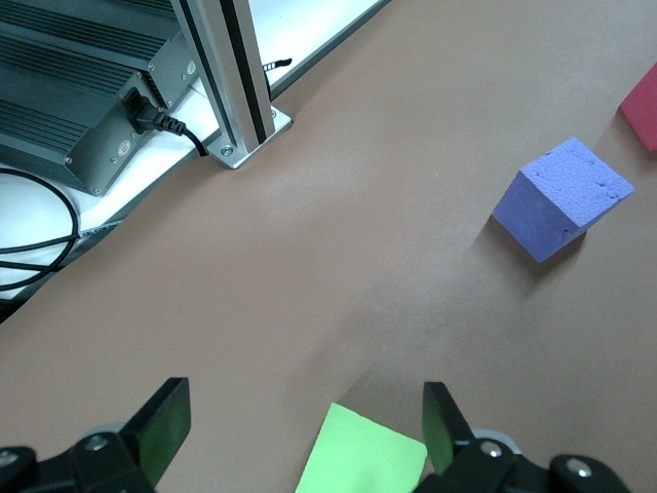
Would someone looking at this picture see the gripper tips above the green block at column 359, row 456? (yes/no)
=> yes
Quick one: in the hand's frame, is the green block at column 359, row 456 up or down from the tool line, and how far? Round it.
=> down by 6 cm
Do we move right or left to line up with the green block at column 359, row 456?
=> right
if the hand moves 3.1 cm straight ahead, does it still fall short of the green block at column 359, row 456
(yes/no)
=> yes
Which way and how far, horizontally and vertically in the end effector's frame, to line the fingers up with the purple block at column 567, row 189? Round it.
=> right by 18 cm, up by 10 cm
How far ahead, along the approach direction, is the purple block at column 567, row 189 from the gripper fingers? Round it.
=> about 13 cm
